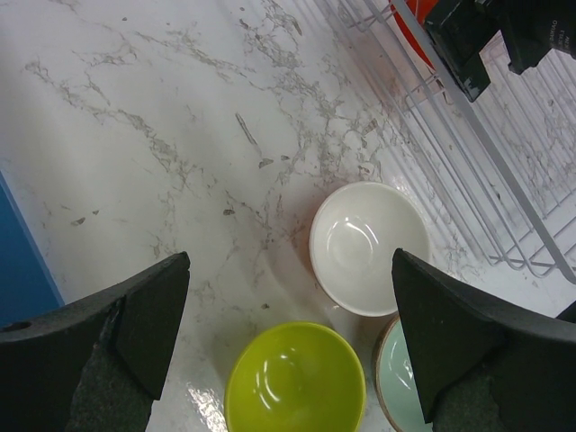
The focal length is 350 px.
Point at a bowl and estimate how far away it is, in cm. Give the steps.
Position in the image: (297, 380)
Edges: (229, 376), (364, 376)
Span in pixels = 364 - 229 = 135 px
Physical span: about 10.7 cm
Distance = focal length * physical span / span in pixels = 350 * 10.7 / 135 = 27.7 cm
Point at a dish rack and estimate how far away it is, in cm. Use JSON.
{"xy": [499, 200], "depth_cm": 42.1}
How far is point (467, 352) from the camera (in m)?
0.085
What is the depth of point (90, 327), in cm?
7.9
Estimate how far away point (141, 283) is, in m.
0.108
